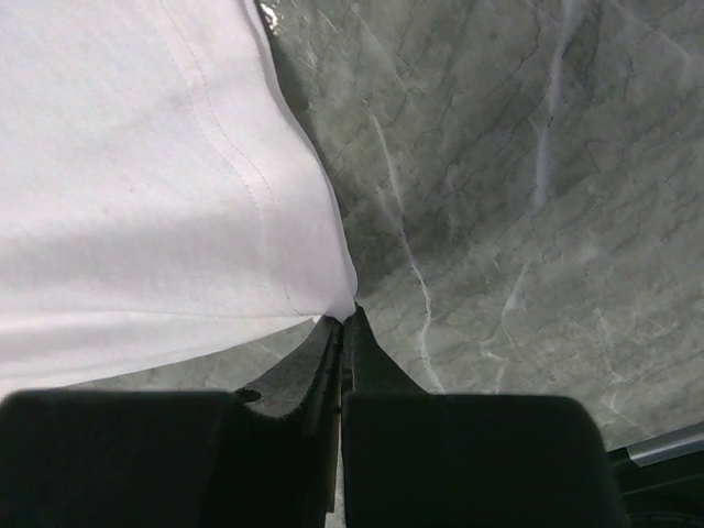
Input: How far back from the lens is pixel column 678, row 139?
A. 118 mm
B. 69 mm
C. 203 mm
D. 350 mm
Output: A
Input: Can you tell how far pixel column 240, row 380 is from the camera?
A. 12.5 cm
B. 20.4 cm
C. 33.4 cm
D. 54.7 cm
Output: B
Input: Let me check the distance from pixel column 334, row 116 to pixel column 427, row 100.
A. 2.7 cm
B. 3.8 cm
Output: A
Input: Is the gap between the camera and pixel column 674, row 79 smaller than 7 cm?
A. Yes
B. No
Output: B
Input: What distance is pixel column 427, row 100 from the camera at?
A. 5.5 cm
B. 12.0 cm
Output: B
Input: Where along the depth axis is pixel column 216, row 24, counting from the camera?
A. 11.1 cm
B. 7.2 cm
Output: A
